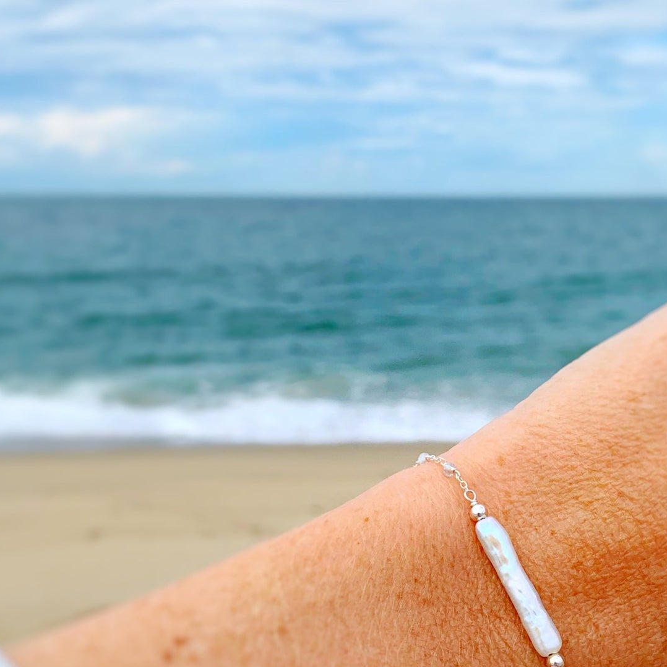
To fit around the elongated white pearl bead, the fingers should spread 0.4 cm.
The longest side of the elongated white pearl bead is approximately 2.6 cm.
The distance of the bracelet at (520,601) from the silver chain at (552,660) is about 1.1 cm.
